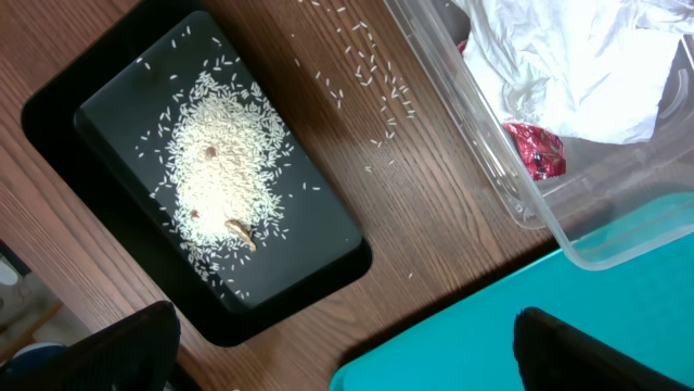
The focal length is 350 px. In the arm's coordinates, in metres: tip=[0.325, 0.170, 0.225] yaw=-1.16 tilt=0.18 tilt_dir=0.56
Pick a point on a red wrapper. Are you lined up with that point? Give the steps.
Red wrapper: at (540, 146)
Going straight down, the gripper lands at: (355, 162)
Gap right in the picture ≈ 0.149 m
Gap up in the picture ≈ 0.021 m
Picture right, in the arm's axes = (cos(yaw), sin(yaw)) = (cos(-1.16), sin(-1.16)) = (0.399, -0.917)
Picture up, in the arm's axes = (-sin(yaw), cos(yaw)) = (0.917, 0.399)
Move = gap right × picture right + gap up × picture up = 0.149 × (0.399, -0.917) + 0.021 × (0.917, 0.399) = (0.079, -0.128) m
Target = tip + move = (0.325, 0.170) + (0.079, -0.128) = (0.404, 0.042) m
Distance to move = √(0.079² + (-0.128)²) = 0.150 m
Lined up (within 0.02 m)? 0.150 ≥ 0.02, so no
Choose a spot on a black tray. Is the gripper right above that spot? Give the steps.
Black tray: at (85, 136)
Going straight down, the gripper lands at: (355, 162)
Gap right in the picture ≈ -0.249 m
Gap up in the picture ≈ 0.021 m
Picture right, in the arm's axes = (cos(yaw), sin(yaw)) = (cos(-1.16), sin(-1.16)) = (0.399, -0.917)
Picture up, in the arm's axes = (-sin(yaw), cos(yaw)) = (0.917, 0.399)
Move = gap right × picture right + gap up × picture up = -0.249 × (0.399, -0.917) + 0.021 × (0.917, 0.399) = (-0.080, 0.237) m
Target = tip + move = (0.325, 0.170) + (-0.080, 0.237) = (0.245, 0.407) m
Distance to move = √((-0.080)² + 0.237²) = 0.250 m
Lined up (within 0.02 m)? 0.250 ≥ 0.02, so no
